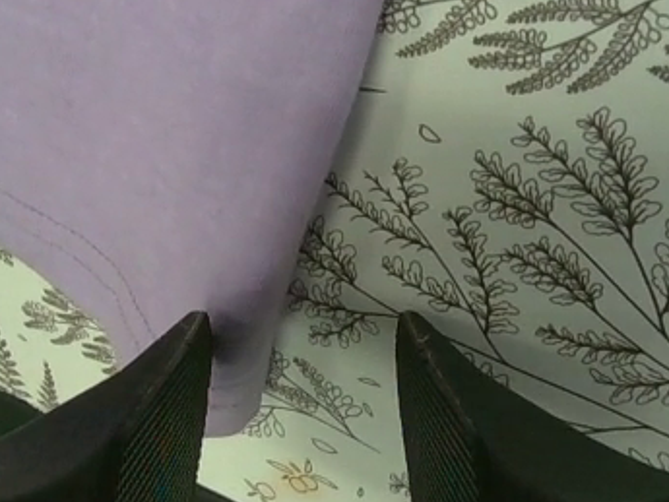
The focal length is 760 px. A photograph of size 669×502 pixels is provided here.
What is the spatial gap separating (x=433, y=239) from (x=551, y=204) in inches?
0.91

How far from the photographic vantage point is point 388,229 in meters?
0.143

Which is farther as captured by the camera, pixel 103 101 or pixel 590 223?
pixel 103 101

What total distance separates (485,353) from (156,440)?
0.073 m

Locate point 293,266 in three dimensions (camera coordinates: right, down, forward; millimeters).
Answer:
(-8, 3, 154)

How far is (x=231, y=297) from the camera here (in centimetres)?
15.6

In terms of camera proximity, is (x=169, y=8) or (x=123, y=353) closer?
(x=169, y=8)

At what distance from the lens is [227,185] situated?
14.3 cm

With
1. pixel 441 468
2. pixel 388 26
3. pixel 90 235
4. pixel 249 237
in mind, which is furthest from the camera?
pixel 90 235

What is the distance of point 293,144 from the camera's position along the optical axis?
13.3 cm

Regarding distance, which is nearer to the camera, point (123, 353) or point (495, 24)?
point (495, 24)

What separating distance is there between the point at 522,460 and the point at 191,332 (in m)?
0.068

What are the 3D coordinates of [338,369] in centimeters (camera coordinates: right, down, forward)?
(0.1, 2.6, 16.7)

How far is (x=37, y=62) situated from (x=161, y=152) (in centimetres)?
3.5

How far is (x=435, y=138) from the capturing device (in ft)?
0.425

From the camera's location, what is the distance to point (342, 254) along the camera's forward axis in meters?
0.151

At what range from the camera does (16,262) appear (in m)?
0.206

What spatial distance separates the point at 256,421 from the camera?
0.623 ft

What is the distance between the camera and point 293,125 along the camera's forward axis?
13.1 centimetres

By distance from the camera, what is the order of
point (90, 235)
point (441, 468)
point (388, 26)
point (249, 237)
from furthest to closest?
point (90, 235), point (249, 237), point (388, 26), point (441, 468)

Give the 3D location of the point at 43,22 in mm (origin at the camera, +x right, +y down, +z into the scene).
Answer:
(-59, -46, 150)

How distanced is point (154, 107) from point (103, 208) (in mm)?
32
